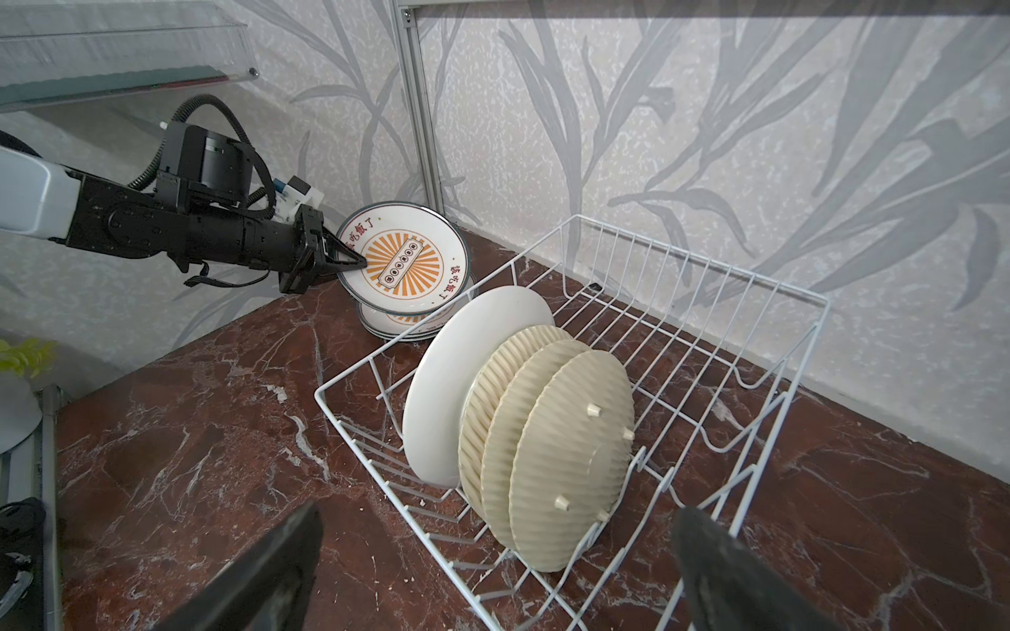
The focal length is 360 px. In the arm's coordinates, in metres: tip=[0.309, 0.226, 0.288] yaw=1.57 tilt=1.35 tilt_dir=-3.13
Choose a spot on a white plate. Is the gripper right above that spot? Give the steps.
White plate: at (510, 309)
Where the gripper would land: below the image
Gap right in the image ~ 0.006 m
Gap up in the image ~ 0.213 m
Image right, in the arm's axes = (cos(yaw), sin(yaw)) = (cos(1.57), sin(1.57)) = (0.001, 1.000)
Image up, in the arm's axes = (-sin(yaw), cos(yaw)) = (-1.000, 0.001)
Move = gap right * image right + gap up * image up = 0.006 * (0.001, 1.000) + 0.213 * (-1.000, 0.001) = (-0.213, 0.006) m
Target = tip + move = (0.309, 0.226) + (-0.213, 0.006) = (0.096, 0.232) m
Length of the move = sqrt((-0.213)**2 + 0.006**2) = 0.213 m
Lined up (within 0.02 m)? 0.213 >= 0.02, so no
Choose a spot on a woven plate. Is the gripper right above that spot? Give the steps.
Woven plate: at (492, 379)
Where the gripper would land: below the image
Gap right in the image ~ -0.011 m
Gap up in the image ~ 0.149 m
Image right, in the arm's axes = (cos(yaw), sin(yaw)) = (cos(1.57), sin(1.57)) = (0.001, 1.000)
Image up, in the arm's axes = (-sin(yaw), cos(yaw)) = (-1.000, 0.001)
Move = gap right * image right + gap up * image up = -0.011 * (0.001, 1.000) + 0.149 * (-1.000, 0.001) = (-0.149, -0.011) m
Target = tip + move = (0.309, 0.226) + (-0.149, -0.011) = (0.160, 0.215) m
Length of the move = sqrt((-0.149)**2 + (-0.011)**2) = 0.149 m
Lined up (within 0.02 m)? 0.149 >= 0.02, so no
